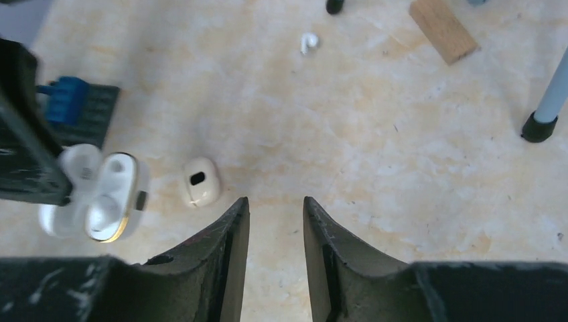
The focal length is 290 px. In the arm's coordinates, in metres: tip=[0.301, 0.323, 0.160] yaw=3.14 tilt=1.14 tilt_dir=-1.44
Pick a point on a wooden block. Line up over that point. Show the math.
Wooden block: at (448, 36)
Where the gripper would land: (320, 219)
Gap right in the image ≈ 0.133 m
Gap up in the image ≈ 0.170 m
Image right, in the arm's axes = (cos(yaw), sin(yaw)) = (cos(3.14), sin(3.14)) = (-1.000, 0.002)
Image up, in the arm's axes = (-sin(yaw), cos(yaw)) = (-0.002, -1.000)
Move = gap right · image right + gap up · image up = 0.133 · (-1.000, 0.002) + 0.170 · (-0.002, -1.000) = (-0.133, -0.170) m
Goal = tip + move = (0.301, 0.323) + (-0.133, -0.170) = (0.168, 0.153) m
Length of the move = √((-0.133)² + (-0.170)²) = 0.216 m
Lined up already (within 0.02 m)? 0.216 ≥ 0.02, so no
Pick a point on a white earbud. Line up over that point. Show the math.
White earbud: at (310, 40)
Where the gripper would land: (320, 219)
Gap right in the image ≈ -0.004 m
Gap up in the image ≈ 0.201 m
Image right, in the arm's axes = (cos(yaw), sin(yaw)) = (cos(3.14), sin(3.14)) = (-1.000, 0.002)
Image up, in the arm's axes = (-sin(yaw), cos(yaw)) = (-0.002, -1.000)
Move = gap right · image right + gap up · image up = -0.004 · (-1.000, 0.002) + 0.201 · (-0.002, -1.000) = (0.004, -0.201) m
Goal = tip + move = (0.301, 0.323) + (0.004, -0.201) = (0.305, 0.122) m
Length of the move = √(0.004² + (-0.201)²) = 0.201 m
Lined up already (within 0.02 m)? 0.201 ≥ 0.02, so no
